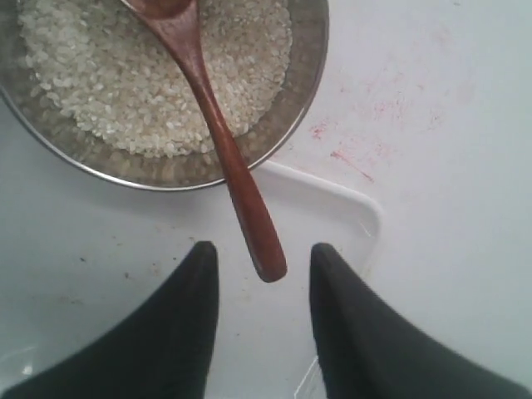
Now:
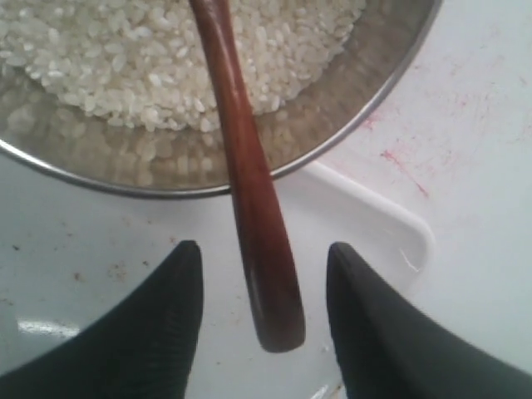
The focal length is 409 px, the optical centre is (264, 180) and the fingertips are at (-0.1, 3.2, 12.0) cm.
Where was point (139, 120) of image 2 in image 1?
[162, 152]
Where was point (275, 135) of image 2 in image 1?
[250, 148]
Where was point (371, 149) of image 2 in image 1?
[323, 152]
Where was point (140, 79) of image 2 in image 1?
[161, 126]
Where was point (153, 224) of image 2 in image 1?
[176, 229]
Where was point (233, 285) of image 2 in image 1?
[242, 269]
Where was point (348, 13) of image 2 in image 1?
[280, 66]
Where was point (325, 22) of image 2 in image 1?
[267, 74]
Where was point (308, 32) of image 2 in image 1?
[258, 82]
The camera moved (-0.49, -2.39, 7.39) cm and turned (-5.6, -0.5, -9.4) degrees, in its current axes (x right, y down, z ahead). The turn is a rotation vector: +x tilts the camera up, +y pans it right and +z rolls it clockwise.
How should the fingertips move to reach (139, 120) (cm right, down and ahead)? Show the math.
In image 1: (162, 152)
Lens distortion: small
Corrected for the turn = (162, 152) rotated by (5.6, 0.5, 9.4) degrees = (174, 95)
Disparity in x = 174 - 139 = 35 px
Pixels from centre = 174 - 264 = -90 px
Depth = (focal length · move right - pixels from centre · move ahead) / disparity = (409 · (-0.49) - (-90) · 7.39) / 35 = (-200.41 - (-665.1)) / 35 = 464.69 / 35 = 13.3 cm
Right of the camera = (x - centre x) · depth / focal length = (139 - 264) · 13.3 / 409 = -4.1 cm
Down from the camera = (y - centre y) · depth / focal length = (120 - 180) · 13.3 / 409 = -2.0 cm
Offset = (right, down, depth) - fingertips = (-4.1, -2.0, 13.3) - (-0.1, 3.2, 12.0) = (-4.0, -5.2, 1.3) cm
Would closing now pinch that exact spot? no
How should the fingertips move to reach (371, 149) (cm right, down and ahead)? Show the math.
In image 1: (323, 152)
Lens distortion: small
Corrected for the turn = (323, 152) rotated by (5.6, 0.5, 9.4) degrees = (334, 122)
Disparity in x = 334 - 371 = -37 px
Pixels from centre = 334 - 264 = 70 px
Depth = (focal length · move right - pixels from centre · move ahead) / disparity = (409 · (-0.49) - 70 · 7.39) / (-37) = (-200.41 - 517.3) / (-37) = -717.71 / (-37) = 19.4 cm
Right of the camera = (x - centre x) · depth / focal length = (371 - 264) · 19.4 / 409 = 5.1 cm
Down from the camera = (y - centre y) · depth / focal length = (149 - 180) · 19.4 / 409 = -1.5 cm
Offset = (right, down, depth) - fingertips = (5.1, -1.5, 19.4) - (-0.1, 3.2, 12.0) = (5.2, -4.7, 7.4) cm
Would closing now pinch that exact spot? no
